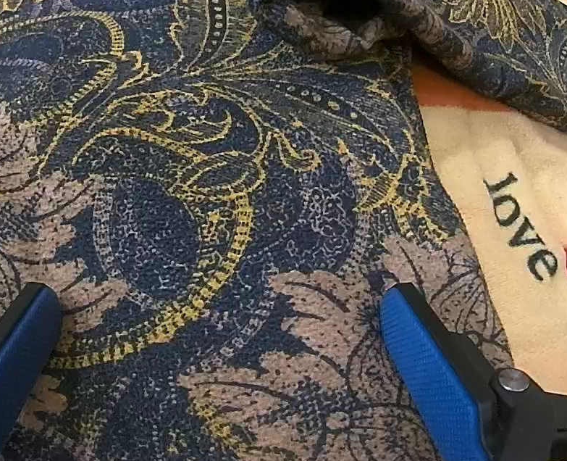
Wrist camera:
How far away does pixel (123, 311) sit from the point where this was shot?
Somewhere near 0.105 meters.
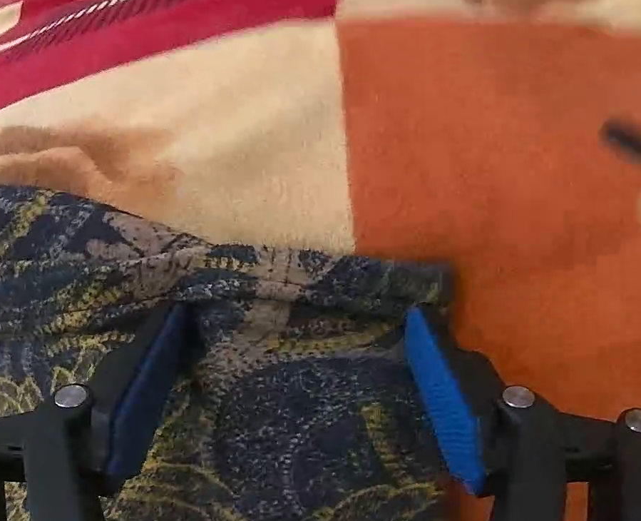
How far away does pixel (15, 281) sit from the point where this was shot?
Somewhere near 0.105 meters.
